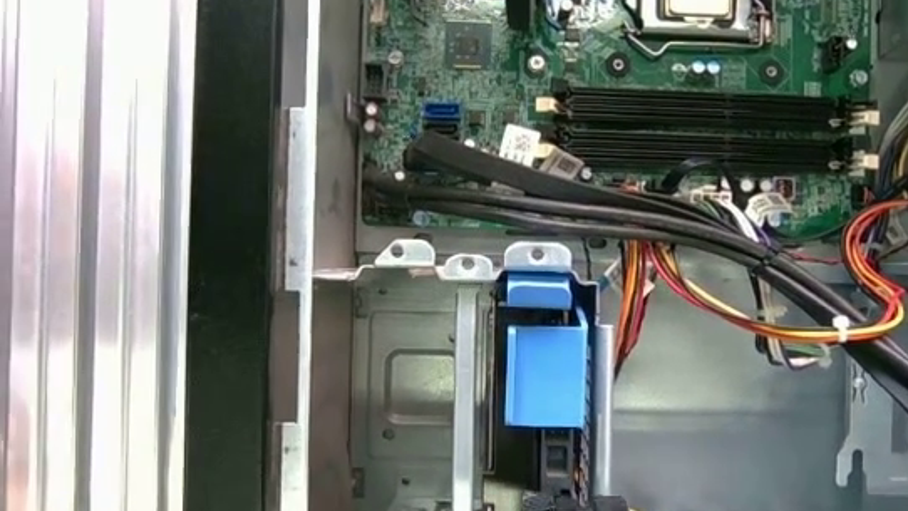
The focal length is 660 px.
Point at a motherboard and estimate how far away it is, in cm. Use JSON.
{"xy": [600, 17], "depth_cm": 31.6}
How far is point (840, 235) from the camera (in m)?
0.317
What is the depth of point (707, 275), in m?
0.334
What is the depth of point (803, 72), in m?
0.321
